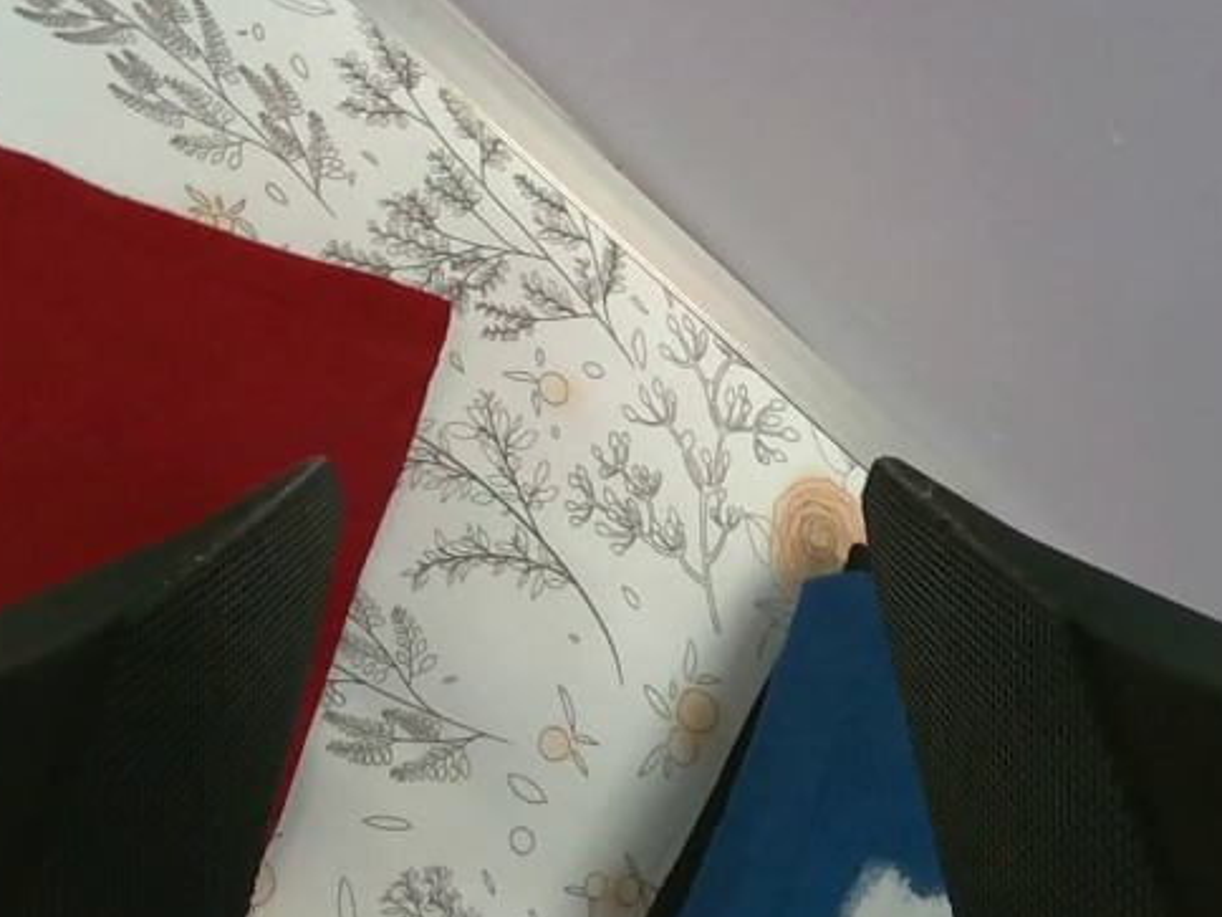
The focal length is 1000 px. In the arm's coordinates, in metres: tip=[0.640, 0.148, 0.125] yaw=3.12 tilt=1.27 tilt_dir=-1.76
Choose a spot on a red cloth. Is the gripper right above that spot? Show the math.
Red cloth: pixel (56, 367)
Where the gripper would land: (392, 565)
Error right in the image ≈ -0.078 m
Error up in the image ≈ 0.036 m
Image right, in the arm's axes = (cos(yaw), sin(yaw)) = (cos(3.12), sin(3.12)) = (-1.000, 0.022)
Image up, in the arm's axes = (-sin(yaw), cos(yaw)) = (-0.022, -1.000)
Move = error right × image right + error up × image up = -0.078 × (-1.000, 0.022) + 0.036 × (-0.022, -1.000) = (0.077, -0.038) m
Target = tip + move = (0.640, 0.148) + (0.077, -0.038) = (0.717, 0.110) m
Length of the move = √(0.077² + (-0.038)²) = 0.086 m
Lined up (within 0.02 m)? 0.086 ≥ 0.02, so no
